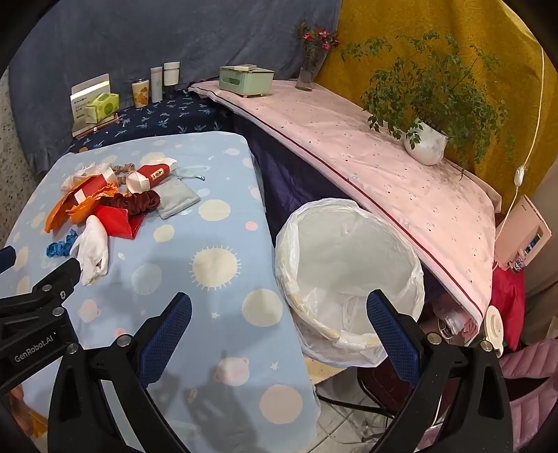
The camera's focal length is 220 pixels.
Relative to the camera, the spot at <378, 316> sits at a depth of 88 mm.
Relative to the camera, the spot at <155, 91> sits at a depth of 746 mm.
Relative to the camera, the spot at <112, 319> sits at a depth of 195 mm.
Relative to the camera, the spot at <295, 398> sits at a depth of 185 mm.
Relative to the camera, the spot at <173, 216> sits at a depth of 319 mm.
